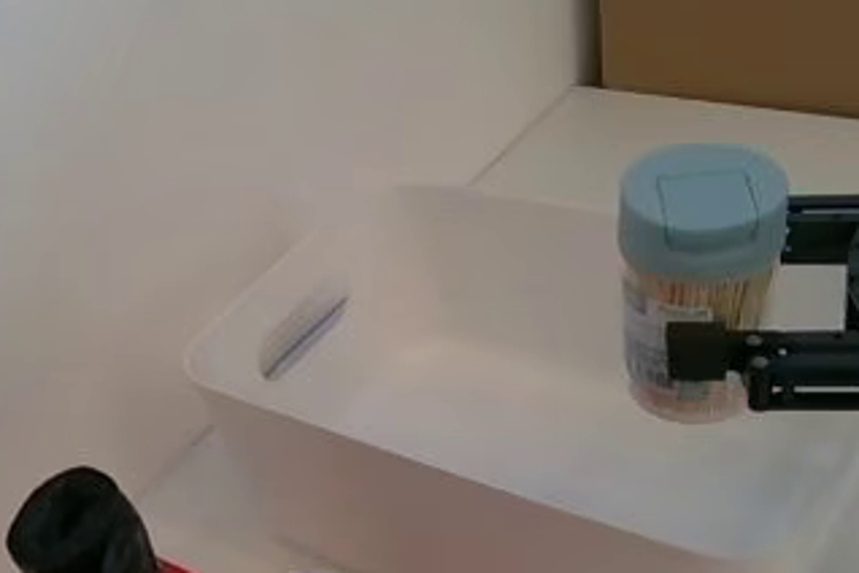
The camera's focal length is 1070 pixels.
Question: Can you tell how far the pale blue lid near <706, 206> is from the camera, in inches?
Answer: about 12.7in

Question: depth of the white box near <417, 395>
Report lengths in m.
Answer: about 0.639m

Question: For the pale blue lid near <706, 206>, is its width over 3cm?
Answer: yes

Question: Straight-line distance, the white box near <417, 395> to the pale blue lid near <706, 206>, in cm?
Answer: about 33.0cm

